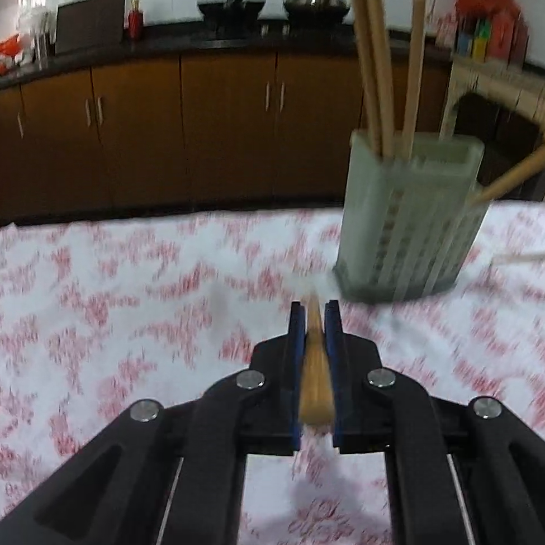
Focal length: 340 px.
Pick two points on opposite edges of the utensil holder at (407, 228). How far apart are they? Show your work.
True size ≈ 15.8 cm
Opposite edges: (402, 300), (424, 134)
Apparent size = sqrt((424 - 402)^2 + (300 - 134)^2) = 167 px
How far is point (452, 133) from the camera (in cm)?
149.2
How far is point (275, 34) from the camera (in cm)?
131.3
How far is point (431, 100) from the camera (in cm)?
146.6
